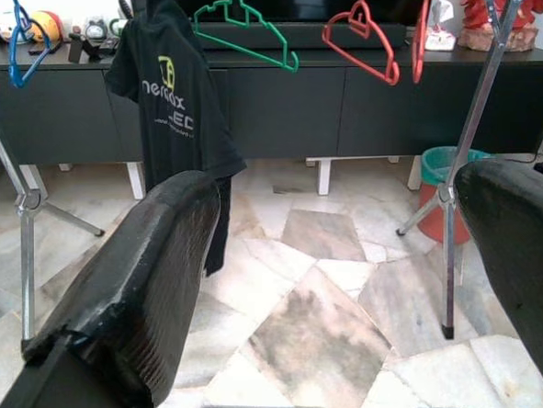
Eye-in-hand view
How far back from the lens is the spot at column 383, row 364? 90.7 cm
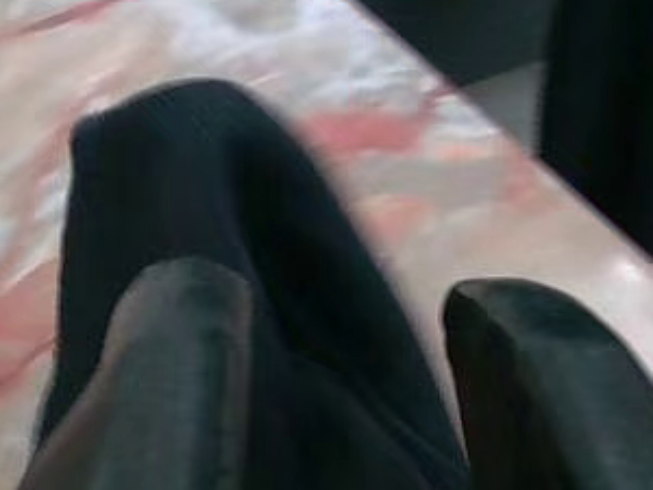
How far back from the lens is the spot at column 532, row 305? 8.6 cm
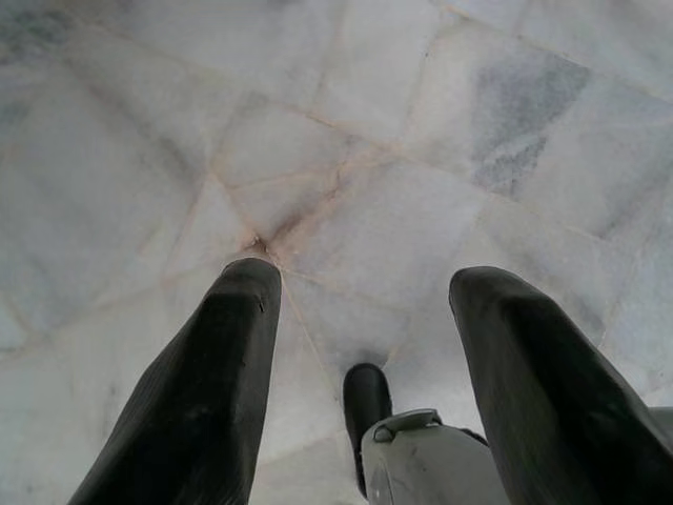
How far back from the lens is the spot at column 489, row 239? 66.3 cm
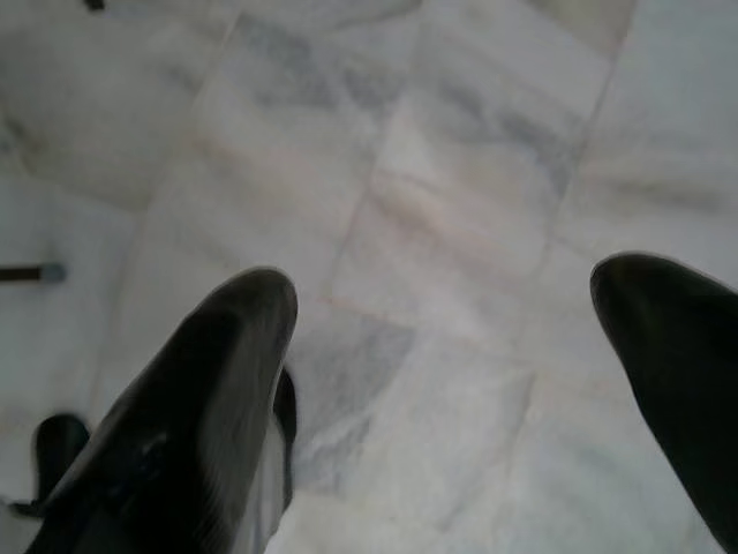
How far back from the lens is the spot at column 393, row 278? 65.3 cm
